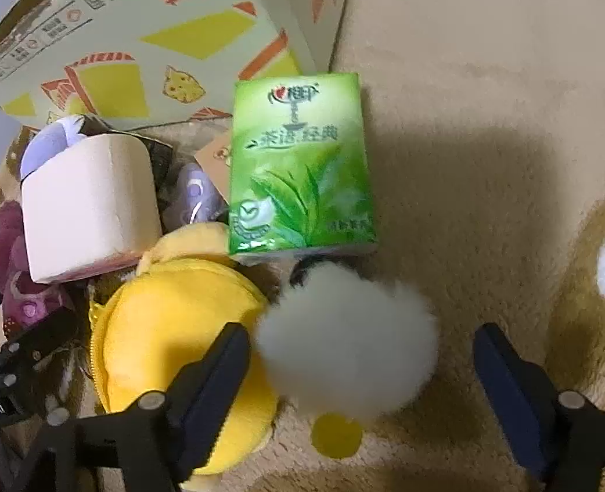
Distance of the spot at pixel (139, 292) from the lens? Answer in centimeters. 12.6 centimeters.
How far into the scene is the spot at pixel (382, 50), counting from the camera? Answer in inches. 6.6 inches.
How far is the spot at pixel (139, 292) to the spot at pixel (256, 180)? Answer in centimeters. 6.2 centimeters.
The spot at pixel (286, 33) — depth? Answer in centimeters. 12.5 centimeters.
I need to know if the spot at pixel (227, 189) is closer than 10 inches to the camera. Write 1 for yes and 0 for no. 1
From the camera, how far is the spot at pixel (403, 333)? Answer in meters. 0.101 meters.
